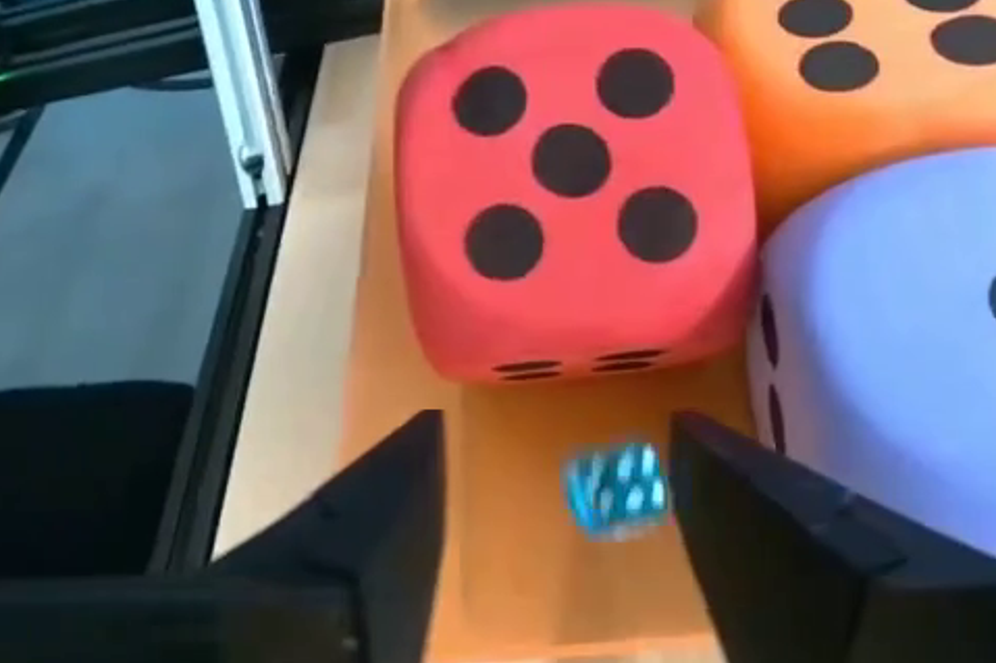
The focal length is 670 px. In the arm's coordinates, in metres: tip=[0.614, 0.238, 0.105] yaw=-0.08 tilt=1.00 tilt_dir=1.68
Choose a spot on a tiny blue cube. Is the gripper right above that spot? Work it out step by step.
Tiny blue cube: at (614, 489)
Spot straight below the gripper: (600, 485)
Gap right in the picture ≈ 0.003 m
Gap up in the picture ≈ -0.002 m
Picture right, in the arm's axes = (cos(yaw), sin(yaw)) = (cos(-0.08), sin(-0.08)) = (0.997, -0.080)
Picture up, in the arm's axes = (-sin(yaw), cos(yaw)) = (0.080, 0.997)
Move = gap right * picture right + gap up * picture up = 0.003 * (0.997, -0.080) + (-0.002) * (0.080, 0.997) = (0.003, -0.002) m
Target = tip + move = (0.614, 0.238) + (0.003, -0.002) = (0.617, 0.236) m
Length of the move = sqrt(0.003^2 + (-0.002)^2) = 0.004 m
Lined up (within 0.02 m)? 0.004 < 0.02, so yes
